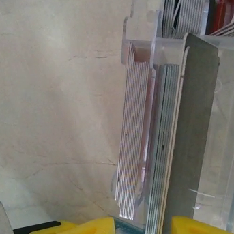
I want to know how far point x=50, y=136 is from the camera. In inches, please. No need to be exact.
9
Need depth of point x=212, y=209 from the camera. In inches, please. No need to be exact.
7
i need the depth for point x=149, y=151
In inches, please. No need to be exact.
5
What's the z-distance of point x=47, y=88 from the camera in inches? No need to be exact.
9
